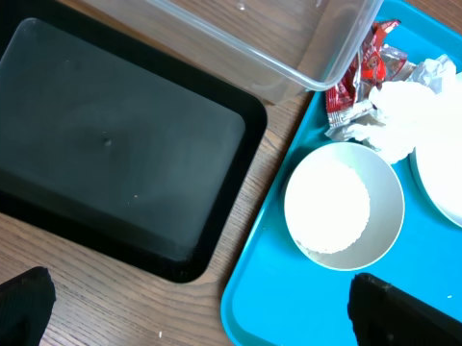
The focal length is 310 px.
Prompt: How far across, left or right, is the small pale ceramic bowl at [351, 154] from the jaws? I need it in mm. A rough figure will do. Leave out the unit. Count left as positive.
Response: -149

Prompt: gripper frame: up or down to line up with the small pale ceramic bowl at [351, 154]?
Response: down

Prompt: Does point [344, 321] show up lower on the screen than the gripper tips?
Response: yes

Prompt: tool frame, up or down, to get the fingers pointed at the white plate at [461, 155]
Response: down

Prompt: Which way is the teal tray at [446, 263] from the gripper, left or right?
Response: right

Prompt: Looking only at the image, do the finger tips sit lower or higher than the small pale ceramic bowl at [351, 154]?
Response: lower

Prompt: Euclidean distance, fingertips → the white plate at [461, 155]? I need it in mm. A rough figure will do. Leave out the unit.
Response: 406

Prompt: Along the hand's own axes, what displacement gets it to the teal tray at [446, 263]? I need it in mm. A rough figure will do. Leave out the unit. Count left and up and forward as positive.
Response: -279, -176, 203

